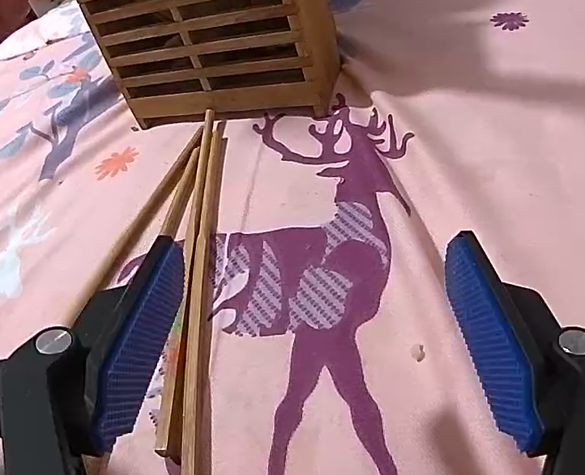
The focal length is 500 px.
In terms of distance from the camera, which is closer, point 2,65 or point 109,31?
point 109,31

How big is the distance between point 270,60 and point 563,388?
24.3cm

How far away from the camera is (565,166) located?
20.6 centimetres

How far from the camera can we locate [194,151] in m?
0.29

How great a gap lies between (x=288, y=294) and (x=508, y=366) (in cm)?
14.1

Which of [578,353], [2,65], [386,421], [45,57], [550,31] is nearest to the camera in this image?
[578,353]

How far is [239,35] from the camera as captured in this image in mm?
265

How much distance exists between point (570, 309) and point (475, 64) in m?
0.17

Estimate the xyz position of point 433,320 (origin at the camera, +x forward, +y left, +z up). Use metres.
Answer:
(0.186, -0.053, -0.033)

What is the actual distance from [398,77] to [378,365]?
178mm

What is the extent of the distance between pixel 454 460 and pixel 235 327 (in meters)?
0.11

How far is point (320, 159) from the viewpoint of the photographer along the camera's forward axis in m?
0.26

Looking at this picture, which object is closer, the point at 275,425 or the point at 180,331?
the point at 275,425

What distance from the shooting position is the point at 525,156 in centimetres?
21.8

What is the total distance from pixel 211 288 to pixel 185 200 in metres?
0.07

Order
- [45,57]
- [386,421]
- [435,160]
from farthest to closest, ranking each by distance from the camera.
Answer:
[45,57] > [435,160] > [386,421]

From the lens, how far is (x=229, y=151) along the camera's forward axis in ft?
0.95

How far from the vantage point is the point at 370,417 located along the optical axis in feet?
0.57

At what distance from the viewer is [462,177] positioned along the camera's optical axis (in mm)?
222

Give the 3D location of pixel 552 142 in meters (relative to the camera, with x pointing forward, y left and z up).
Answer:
(0.217, -0.127, 0.041)

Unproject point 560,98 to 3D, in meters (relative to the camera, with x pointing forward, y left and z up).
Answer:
(0.232, -0.144, 0.068)

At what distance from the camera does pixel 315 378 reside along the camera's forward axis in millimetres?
189

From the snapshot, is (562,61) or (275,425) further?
(562,61)
